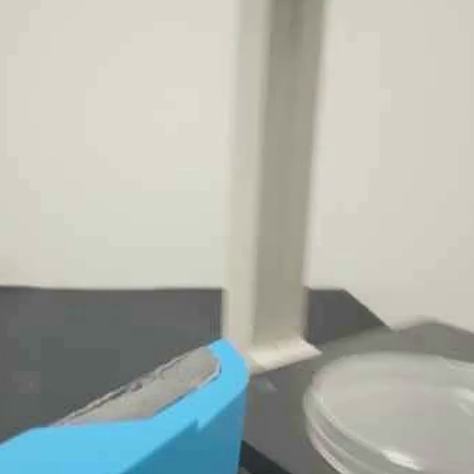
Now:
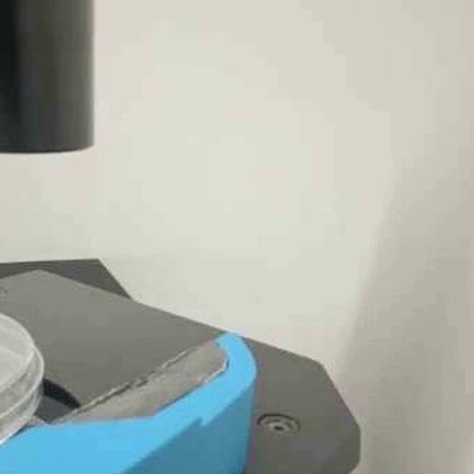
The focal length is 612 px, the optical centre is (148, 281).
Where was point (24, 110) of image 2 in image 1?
out of view
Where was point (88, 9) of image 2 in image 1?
out of view
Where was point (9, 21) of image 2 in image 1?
out of view
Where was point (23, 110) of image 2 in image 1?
out of view
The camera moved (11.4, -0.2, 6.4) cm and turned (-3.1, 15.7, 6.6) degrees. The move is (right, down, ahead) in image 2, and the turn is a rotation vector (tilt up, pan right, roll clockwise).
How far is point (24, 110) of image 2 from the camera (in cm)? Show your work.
In image 1: out of view, so can't triangulate
Depth by eye ≈ 15.7 cm
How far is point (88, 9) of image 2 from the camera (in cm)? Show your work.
In image 1: out of view, so can't triangulate
Depth by eye ≈ 16.4 cm
